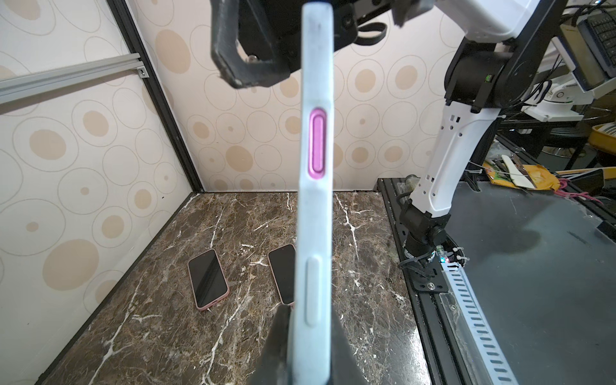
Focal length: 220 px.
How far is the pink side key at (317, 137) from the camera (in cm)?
6.4
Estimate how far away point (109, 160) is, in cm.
57.3
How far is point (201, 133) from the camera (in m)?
0.775
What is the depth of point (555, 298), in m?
0.427
